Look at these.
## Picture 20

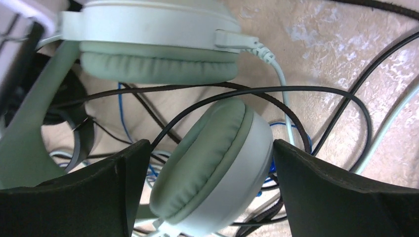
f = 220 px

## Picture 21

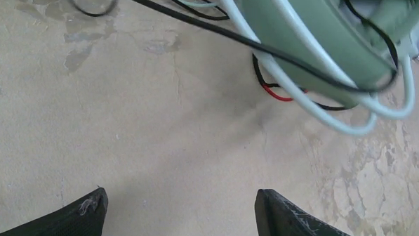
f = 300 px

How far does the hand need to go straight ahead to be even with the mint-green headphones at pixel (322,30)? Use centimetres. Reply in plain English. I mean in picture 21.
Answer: 9.7 cm more.
